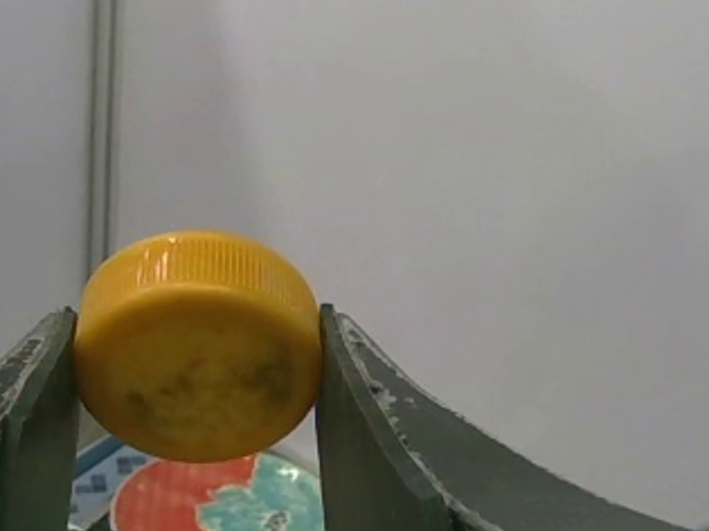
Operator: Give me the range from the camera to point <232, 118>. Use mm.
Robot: 952 mm.
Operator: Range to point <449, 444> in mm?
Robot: 94 mm.
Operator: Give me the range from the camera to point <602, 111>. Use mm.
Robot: 732 mm.
